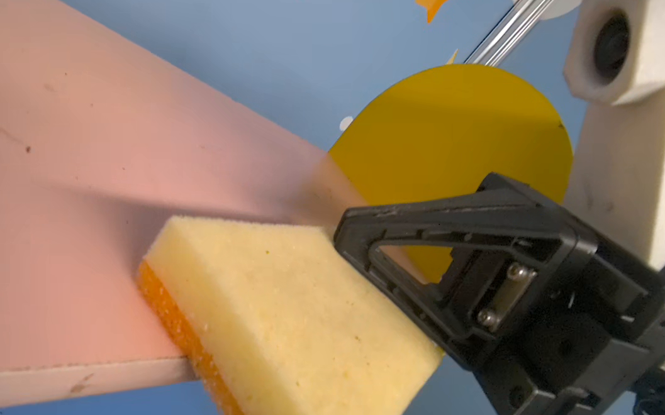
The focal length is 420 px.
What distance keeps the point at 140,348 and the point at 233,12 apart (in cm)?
46.0

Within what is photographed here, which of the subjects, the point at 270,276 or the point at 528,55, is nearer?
the point at 270,276

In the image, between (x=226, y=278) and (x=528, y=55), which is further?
(x=528, y=55)

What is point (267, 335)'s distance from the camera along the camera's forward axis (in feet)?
0.32

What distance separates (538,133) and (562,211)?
6.87 inches

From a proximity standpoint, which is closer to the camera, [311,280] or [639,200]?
[311,280]

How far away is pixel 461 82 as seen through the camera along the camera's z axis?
370mm

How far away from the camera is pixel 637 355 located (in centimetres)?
14.9

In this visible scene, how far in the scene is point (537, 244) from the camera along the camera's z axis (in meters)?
0.17

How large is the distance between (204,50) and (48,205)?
16.91 inches

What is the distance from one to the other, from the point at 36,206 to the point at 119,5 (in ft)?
1.24

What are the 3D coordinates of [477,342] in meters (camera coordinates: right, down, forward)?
(0.056, 0.052, 0.175)

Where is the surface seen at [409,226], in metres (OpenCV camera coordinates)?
(0.027, 0.008, 0.163)

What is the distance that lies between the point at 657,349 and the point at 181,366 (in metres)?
0.15

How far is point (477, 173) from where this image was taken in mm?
354

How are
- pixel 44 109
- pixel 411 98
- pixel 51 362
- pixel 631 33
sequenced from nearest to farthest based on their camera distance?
1. pixel 51 362
2. pixel 44 109
3. pixel 631 33
4. pixel 411 98

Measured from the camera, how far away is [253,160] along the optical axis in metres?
0.24

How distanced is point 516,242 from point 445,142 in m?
0.21

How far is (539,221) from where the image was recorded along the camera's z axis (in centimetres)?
16.3

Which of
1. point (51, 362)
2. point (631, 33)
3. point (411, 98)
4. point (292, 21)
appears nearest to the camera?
point (51, 362)

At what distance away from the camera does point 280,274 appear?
0.12 m

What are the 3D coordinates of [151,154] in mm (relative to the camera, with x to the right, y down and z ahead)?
(-71, -19, 161)

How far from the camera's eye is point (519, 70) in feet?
2.65
